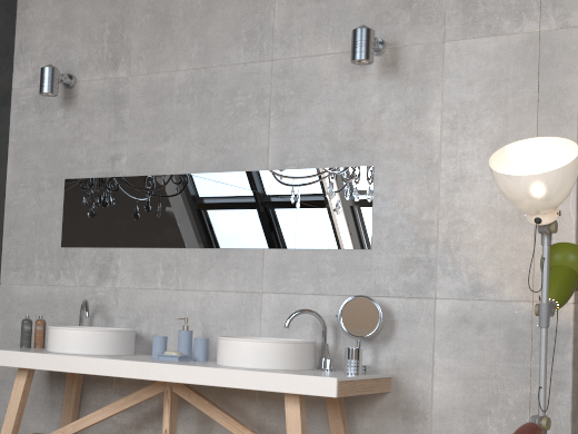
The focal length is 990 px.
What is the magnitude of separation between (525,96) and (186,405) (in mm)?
2169

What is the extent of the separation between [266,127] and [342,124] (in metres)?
0.41

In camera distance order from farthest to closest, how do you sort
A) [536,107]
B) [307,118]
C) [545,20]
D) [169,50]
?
[169,50] → [307,118] → [536,107] → [545,20]

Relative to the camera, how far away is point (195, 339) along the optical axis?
4.63 meters

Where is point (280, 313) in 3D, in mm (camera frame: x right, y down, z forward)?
(-40, 455, 4654)

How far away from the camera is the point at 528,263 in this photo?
4.13 meters

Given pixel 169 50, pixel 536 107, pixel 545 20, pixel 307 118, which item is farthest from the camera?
pixel 169 50

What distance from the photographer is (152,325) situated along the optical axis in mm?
4999

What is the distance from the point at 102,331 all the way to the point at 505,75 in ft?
7.13

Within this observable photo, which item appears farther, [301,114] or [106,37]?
[106,37]

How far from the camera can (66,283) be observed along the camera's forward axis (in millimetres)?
5304

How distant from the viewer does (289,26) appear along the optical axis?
15.7 feet

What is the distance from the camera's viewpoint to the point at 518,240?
416 centimetres

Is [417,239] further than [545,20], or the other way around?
[417,239]

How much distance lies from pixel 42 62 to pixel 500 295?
2.92 metres

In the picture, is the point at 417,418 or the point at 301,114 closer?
the point at 417,418

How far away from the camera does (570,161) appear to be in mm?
2892

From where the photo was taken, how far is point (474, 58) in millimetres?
4340

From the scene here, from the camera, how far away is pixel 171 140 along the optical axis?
16.6 feet

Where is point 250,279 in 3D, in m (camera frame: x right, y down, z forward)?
(-0.19, 0.30, 4.75)

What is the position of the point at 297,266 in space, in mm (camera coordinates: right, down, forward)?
(38, 233, 4639)

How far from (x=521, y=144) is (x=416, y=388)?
154cm

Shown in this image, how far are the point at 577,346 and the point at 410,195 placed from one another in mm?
1235
